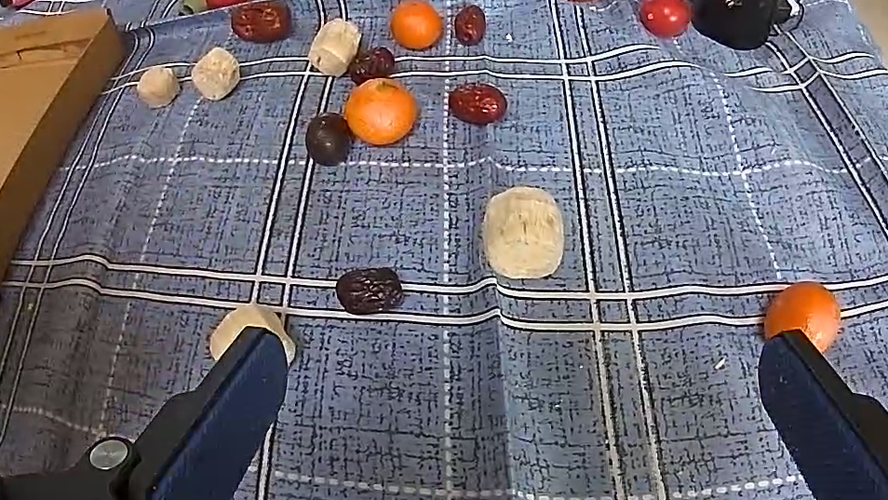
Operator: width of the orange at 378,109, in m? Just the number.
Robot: 0.035
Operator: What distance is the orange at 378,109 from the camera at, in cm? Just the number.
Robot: 27.6
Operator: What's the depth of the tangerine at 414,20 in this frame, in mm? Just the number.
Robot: 333
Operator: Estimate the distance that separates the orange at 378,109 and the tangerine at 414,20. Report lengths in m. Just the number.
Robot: 0.082
